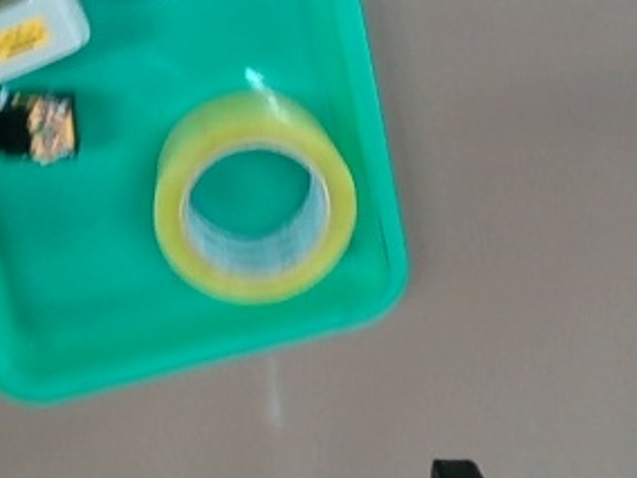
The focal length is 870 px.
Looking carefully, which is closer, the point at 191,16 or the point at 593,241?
the point at 191,16

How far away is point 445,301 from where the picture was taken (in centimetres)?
57.5

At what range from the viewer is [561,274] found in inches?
22.83

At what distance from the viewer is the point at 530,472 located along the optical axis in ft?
2.12

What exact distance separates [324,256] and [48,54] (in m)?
0.19

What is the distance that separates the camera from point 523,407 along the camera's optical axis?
62.1 cm

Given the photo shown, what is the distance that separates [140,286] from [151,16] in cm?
16.8

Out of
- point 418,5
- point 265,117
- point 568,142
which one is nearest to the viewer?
point 265,117

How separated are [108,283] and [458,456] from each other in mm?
274

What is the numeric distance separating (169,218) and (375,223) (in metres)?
0.13

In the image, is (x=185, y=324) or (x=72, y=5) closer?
(x=72, y=5)

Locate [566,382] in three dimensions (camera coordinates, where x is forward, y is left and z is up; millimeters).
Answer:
(618, -166, -95)

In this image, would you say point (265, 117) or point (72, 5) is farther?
point (265, 117)

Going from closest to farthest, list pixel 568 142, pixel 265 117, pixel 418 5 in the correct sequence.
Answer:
pixel 265 117 → pixel 418 5 → pixel 568 142

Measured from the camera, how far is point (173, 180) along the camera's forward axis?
1.502ft

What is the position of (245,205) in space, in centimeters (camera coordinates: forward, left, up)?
(52.4, 4.5, 2.1)

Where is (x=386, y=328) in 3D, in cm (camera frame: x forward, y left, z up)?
(57.8, -4.3, -5.7)

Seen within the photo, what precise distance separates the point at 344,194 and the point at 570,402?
0.25 meters

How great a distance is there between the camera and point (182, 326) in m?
0.54

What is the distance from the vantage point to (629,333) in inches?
23.95

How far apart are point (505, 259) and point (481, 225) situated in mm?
30

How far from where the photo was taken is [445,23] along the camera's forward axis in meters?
0.49

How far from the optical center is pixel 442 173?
0.54 meters
